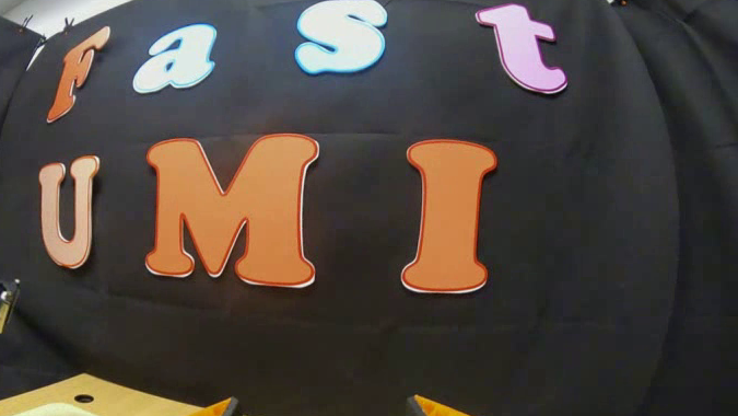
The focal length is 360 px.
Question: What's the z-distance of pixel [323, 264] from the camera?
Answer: 600 mm

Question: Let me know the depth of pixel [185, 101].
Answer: 642 mm

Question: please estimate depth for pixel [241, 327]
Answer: 601 mm

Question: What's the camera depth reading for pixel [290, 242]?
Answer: 599 mm

